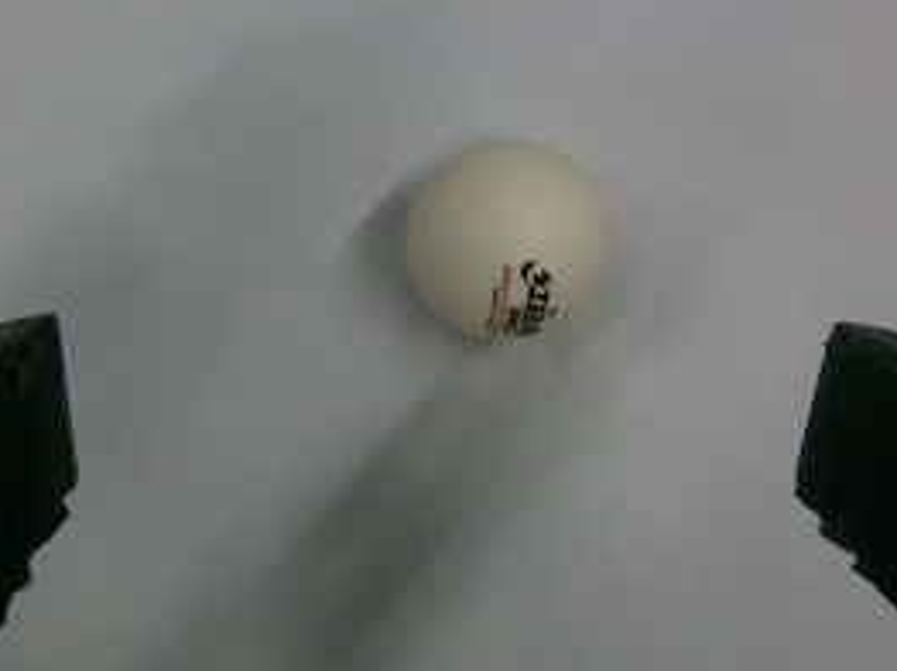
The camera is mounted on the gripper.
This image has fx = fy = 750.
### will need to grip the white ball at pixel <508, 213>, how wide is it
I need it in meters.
Something like 0.037m.

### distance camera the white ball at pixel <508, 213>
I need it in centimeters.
It's roughly 13.2cm from the lens.

